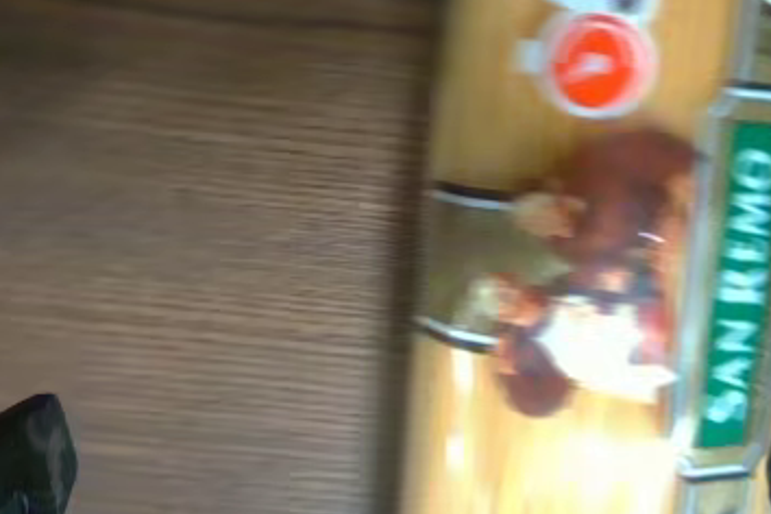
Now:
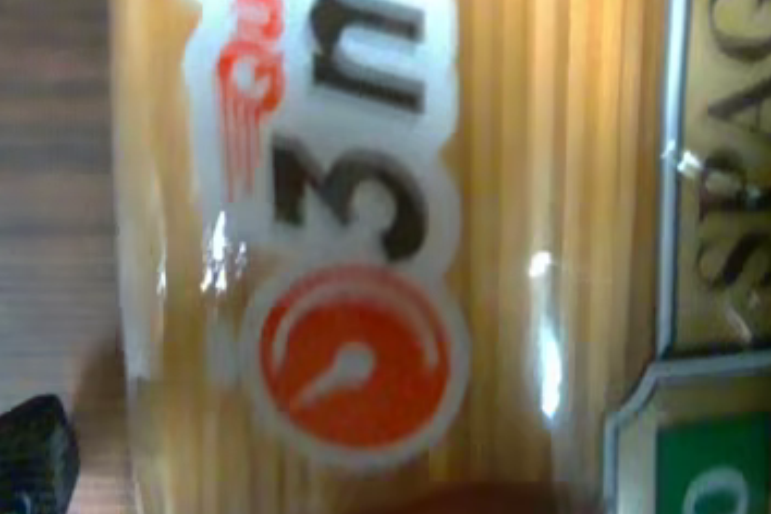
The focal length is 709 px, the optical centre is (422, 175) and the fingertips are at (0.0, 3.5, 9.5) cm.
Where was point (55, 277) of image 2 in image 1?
[365, 52]
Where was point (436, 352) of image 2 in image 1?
[637, 63]
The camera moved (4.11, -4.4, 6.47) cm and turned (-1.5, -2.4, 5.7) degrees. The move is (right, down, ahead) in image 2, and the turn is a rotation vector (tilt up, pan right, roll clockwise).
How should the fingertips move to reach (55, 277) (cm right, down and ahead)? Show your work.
Match in image 1: (365, 52)
Lens distortion: small
Corrected for the turn = (365, 52) rotated by (1.5, 2.4, -5.7) degrees = (382, 38)
Parallax in x = 382 - 55 = 327 px
Pixels from centre = 382 - 422 = -40 px
Depth = (focal length * move right - pixels from centre * move ahead) / parallax = (709 * 4.11 - (-40) * 6.47) / 327 = (2913.99 - (-258.8)) / 327 = 3172.79 / 327 = 9.7 cm
Right of the camera = (x - centre x) * depth / focal length = (55 - 422) * 9.7 / 709 = -5.0 cm
Down from the camera = (y - centre y) * depth / focal length = (277 - 175) * 9.7 / 709 = 1.4 cm
From the fingertips = (right, down, depth) - fingertips = (-5.0, 1.4, 9.7) - (0.0, 3.5, 9.5) = (-5.0, -2.1, 0.2) cm
Between the fingers? no
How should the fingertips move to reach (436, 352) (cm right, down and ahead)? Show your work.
Match in image 1: (637, 63)
Lens distortion: small
Corrected for the turn = (637, 63) rotated by (1.5, 2.4, -5.7) degrees = (658, 20)
Parallax in y = 20 - 352 = -332 px
Pixels from centre = 20 - 175 = -155 px
Depth = (focal length * move down - pixels from centre * move ahead) / parallax = (709 * (-4.4) - (-155) * 6.47) / (-332) = (-3119.6 - (-1002.85)) / (-332) = -2116.75 / (-332) = 6.4 cm
Right of the camera = (x - centre x) * depth / focal length = (436 - 422) * 6.4 / 709 = 0.1 cm
Down from the camera = (y - centre y) * depth / focal length = (352 - 175) * 6.4 / 709 = 1.6 cm
From the fingertips = (right, down, depth) - fingertips = (0.1, 1.6, 6.4) - (0.0, 3.5, 9.5) = (0.1, -1.9, -3.1) cm
Between the fingers? no
